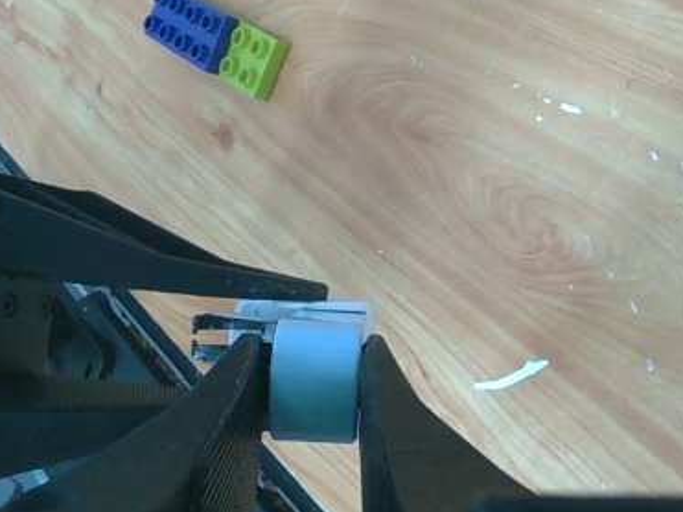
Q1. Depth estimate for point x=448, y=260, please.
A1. approx. 33.5 centimetres

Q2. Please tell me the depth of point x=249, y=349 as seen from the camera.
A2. approx. 13.3 centimetres

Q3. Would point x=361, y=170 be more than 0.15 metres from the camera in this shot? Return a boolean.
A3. true

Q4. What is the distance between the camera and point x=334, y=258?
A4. approx. 37.6 centimetres

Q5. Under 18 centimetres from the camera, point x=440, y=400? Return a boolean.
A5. false

